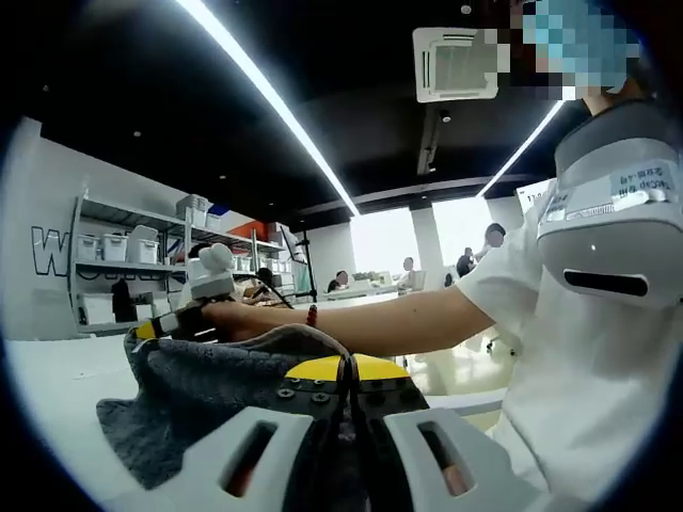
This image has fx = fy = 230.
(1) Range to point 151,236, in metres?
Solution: 1.69 meters.
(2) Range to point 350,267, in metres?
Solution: 6.18 meters.
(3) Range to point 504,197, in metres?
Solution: 5.45 meters.
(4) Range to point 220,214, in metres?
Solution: 3.67 meters.
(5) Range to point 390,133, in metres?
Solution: 3.06 meters.
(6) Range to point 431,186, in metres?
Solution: 4.88 meters.
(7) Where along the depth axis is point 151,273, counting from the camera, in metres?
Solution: 2.05 meters.
